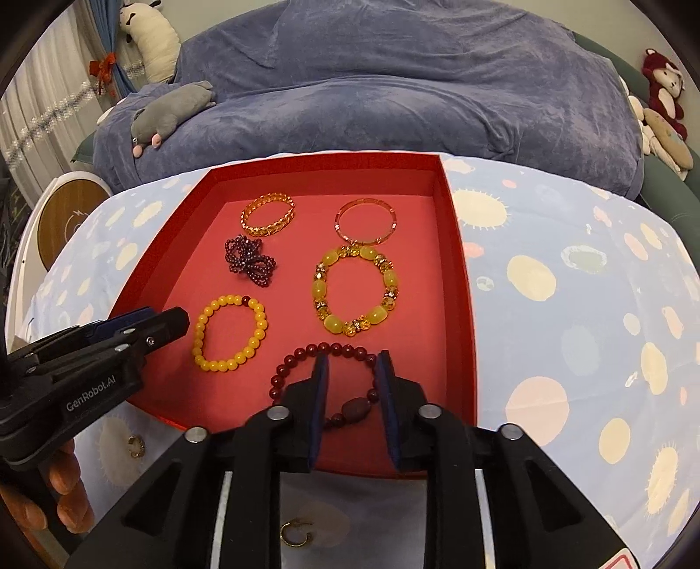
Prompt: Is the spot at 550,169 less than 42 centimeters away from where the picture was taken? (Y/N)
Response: N.

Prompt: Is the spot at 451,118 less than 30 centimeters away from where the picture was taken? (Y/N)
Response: N.

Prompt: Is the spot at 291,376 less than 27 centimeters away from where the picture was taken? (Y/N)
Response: Y.

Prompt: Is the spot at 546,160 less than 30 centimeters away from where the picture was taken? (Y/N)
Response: N.

